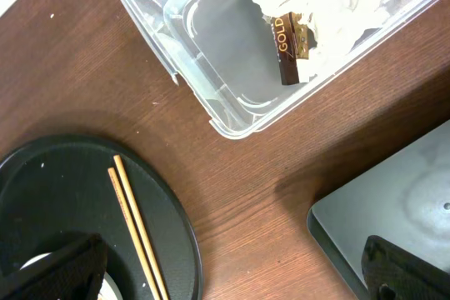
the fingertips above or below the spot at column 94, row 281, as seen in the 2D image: above
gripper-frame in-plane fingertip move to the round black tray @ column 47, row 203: left 27.3 cm / down 16.4 cm
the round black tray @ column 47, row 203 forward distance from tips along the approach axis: 25.0 cm
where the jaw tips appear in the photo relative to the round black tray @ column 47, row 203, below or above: below
